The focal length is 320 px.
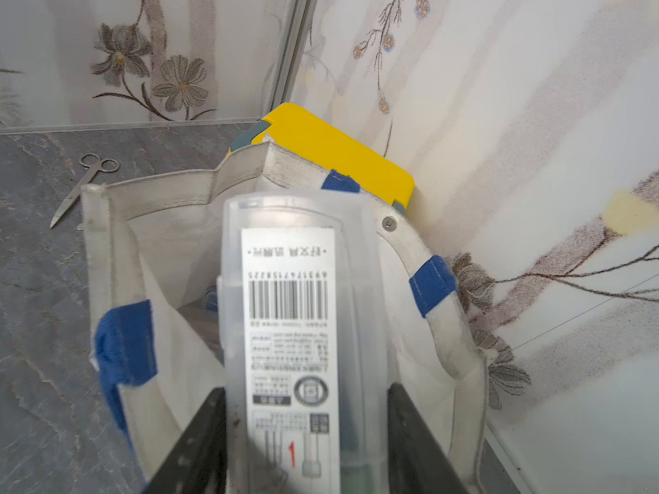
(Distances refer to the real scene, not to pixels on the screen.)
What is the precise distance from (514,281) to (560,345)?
0.247ft

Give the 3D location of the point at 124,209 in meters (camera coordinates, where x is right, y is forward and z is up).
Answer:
(-0.117, 0.172, 0.021)

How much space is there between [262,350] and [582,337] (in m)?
0.404

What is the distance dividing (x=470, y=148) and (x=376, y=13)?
24.9 centimetres

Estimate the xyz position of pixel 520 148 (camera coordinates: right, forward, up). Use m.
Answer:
(0.212, 0.377, 0.104)

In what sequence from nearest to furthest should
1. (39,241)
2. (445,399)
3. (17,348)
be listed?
1. (445,399)
2. (17,348)
3. (39,241)

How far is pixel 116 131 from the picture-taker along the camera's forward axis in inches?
19.79

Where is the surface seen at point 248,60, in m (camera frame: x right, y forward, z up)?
(-0.153, 0.569, 0.325)

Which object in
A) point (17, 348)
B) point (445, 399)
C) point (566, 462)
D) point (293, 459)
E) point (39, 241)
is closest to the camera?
point (293, 459)

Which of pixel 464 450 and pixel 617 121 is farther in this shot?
pixel 617 121

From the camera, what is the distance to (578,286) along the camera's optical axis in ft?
1.190

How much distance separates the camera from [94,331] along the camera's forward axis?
0.490 ft

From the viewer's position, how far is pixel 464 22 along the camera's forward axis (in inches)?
15.38

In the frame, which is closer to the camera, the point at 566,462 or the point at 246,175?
the point at 246,175

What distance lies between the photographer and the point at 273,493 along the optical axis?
0.271ft

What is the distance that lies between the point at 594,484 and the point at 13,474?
0.572 meters

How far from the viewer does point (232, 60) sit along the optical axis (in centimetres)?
55.3

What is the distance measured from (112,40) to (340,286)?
55.0 cm

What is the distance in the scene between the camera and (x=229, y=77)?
0.572 meters

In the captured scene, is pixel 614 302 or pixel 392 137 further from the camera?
pixel 392 137

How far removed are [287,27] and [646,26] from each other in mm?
486

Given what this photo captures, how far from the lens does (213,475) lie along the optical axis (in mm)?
65

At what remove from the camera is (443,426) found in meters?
0.231
